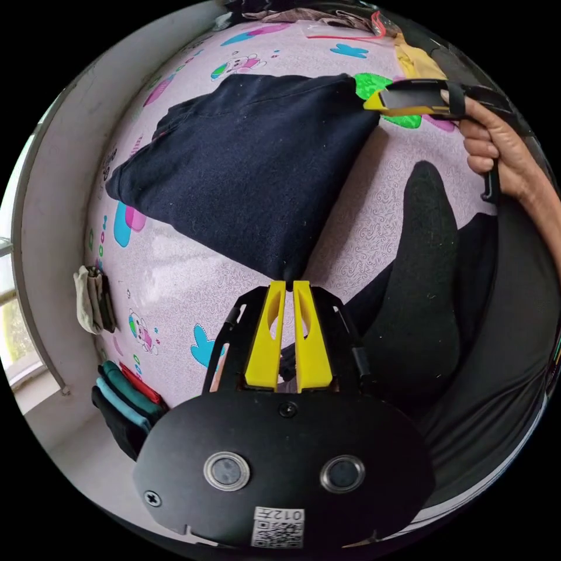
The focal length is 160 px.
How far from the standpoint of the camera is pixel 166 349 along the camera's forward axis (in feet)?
1.081

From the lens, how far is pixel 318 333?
0.083 meters

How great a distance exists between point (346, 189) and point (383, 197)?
0.050 m

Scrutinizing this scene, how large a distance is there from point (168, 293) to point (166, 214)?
6.22 inches

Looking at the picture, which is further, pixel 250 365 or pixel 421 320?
pixel 421 320

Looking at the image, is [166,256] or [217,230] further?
[166,256]

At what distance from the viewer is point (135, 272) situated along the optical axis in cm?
31.3

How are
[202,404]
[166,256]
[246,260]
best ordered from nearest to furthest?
[202,404]
[246,260]
[166,256]

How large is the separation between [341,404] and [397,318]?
129mm

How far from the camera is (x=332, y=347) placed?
7.6cm

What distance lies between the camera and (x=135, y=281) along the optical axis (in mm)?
319

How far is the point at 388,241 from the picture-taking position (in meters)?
0.180

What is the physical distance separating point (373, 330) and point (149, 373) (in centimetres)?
65.0

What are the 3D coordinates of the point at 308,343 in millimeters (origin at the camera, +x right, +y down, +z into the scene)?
(13, 29, 79)

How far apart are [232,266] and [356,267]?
0.176 m

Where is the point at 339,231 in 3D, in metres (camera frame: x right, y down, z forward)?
(0.071, -0.068, 0.194)

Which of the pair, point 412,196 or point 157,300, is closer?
point 412,196

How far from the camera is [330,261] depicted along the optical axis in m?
0.203

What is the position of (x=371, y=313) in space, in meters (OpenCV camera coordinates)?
(0.102, 0.032, 0.172)

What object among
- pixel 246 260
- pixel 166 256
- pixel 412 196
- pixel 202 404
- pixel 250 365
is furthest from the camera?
pixel 166 256

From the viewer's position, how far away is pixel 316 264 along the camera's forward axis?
0.208m

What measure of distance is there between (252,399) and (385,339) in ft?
0.497

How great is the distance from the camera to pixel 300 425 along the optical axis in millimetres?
42
